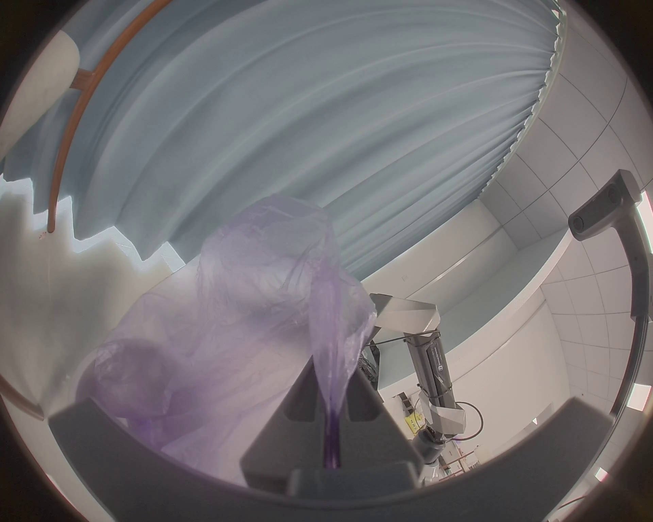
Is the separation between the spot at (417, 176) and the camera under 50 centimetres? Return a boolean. False
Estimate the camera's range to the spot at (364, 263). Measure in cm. 177.7 centimetres
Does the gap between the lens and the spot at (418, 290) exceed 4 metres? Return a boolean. False
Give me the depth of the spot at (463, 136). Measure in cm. 68.3 centimetres
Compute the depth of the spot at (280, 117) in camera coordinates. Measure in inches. 11.9 inches
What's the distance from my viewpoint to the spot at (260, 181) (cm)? 46.1 centimetres
